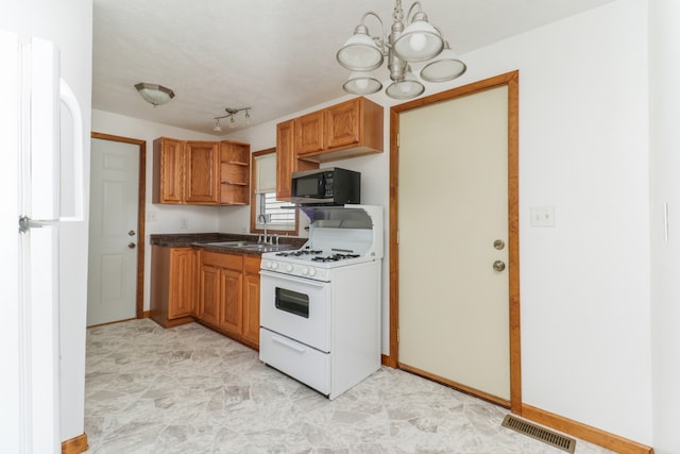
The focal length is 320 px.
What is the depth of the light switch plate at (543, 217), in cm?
193.8
